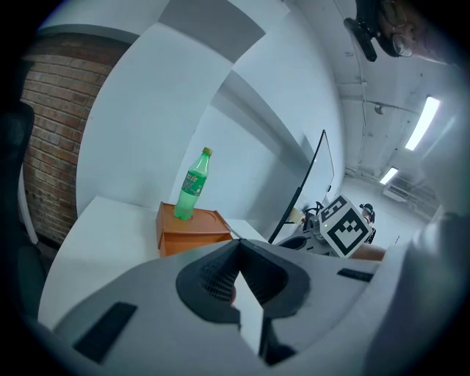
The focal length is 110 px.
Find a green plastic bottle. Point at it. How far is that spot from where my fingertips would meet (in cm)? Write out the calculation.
Where the fingertips would meet: at (243, 237), depth ≈ 11.0 cm
Green plastic bottle: at (193, 183), depth ≈ 30.4 cm
Ahead = object depth − fingertip depth = 30.4 − 11.0 = 19.4 cm
Right of the fingertips ≈ -12.9 cm
Down from the fingertips ≈ -6.2 cm
Straight-line distance = √(ahead² + right² + down²) = √(19.4² + (-12.9)² + (-6.2)²) = 24.1 cm
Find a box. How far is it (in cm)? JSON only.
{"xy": [193, 229], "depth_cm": 31.6}
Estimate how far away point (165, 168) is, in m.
0.38
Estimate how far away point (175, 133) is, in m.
0.35
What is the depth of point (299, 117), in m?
0.73
